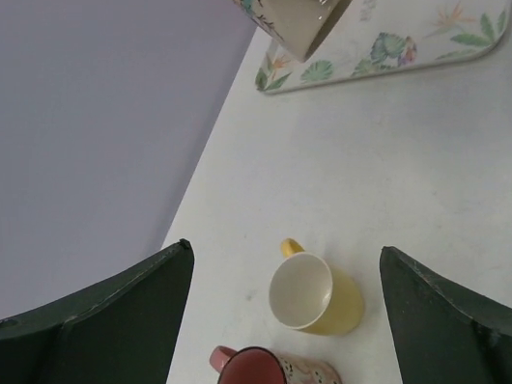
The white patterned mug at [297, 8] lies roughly 19 centimetres from the fingertips.
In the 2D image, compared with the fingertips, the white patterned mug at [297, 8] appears higher.
